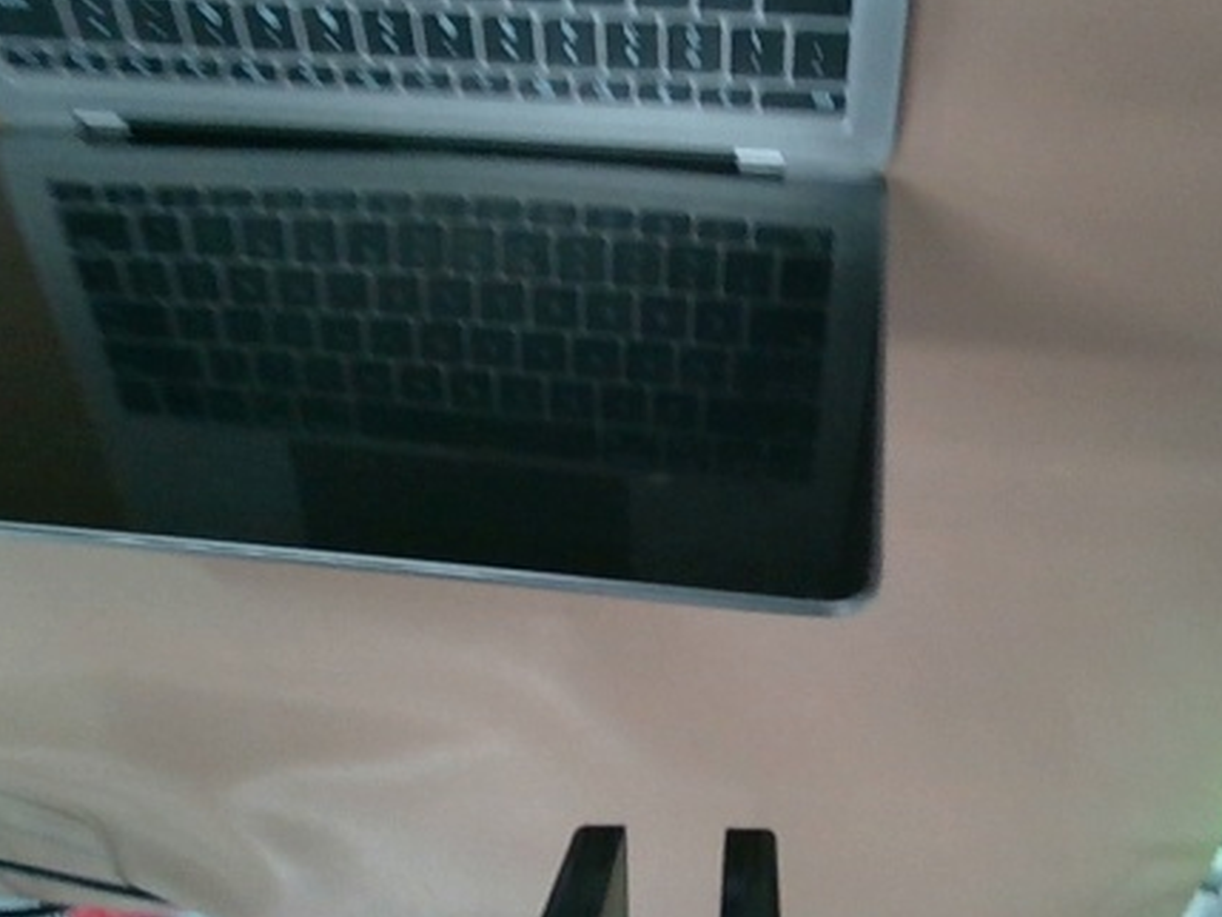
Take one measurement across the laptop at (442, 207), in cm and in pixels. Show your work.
Actual size ≈ 25.2 cm
Endpoints: (12, 207), (878, 207)
Size in pixels = 878 - 12 = 866 px
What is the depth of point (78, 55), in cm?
34.8
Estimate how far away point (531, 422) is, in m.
0.236
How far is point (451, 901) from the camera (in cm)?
65.4
